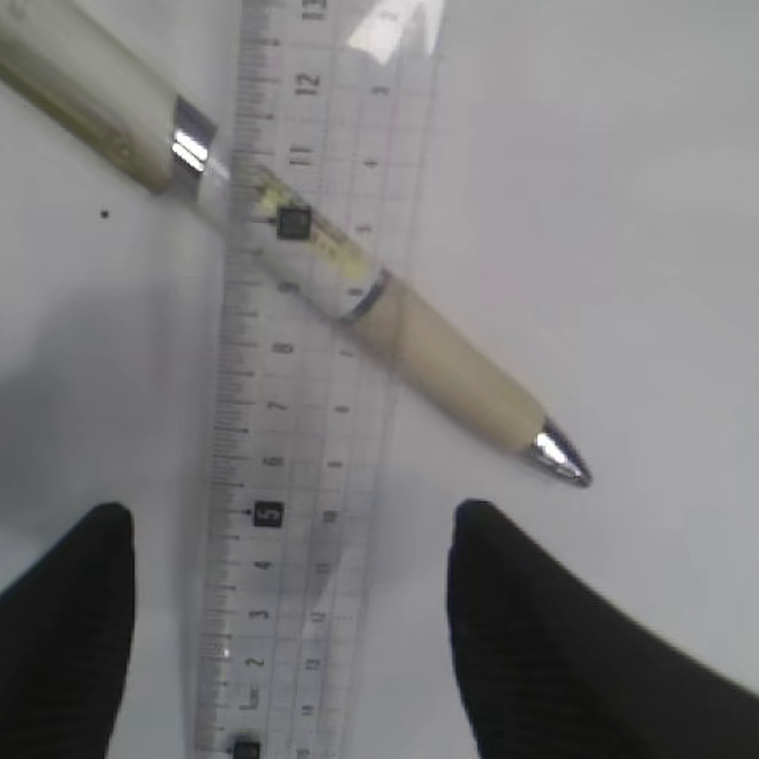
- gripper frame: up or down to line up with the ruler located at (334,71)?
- Up
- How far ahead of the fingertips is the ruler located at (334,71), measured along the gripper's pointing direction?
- 3.0 centimeters
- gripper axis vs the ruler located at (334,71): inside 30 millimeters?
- No
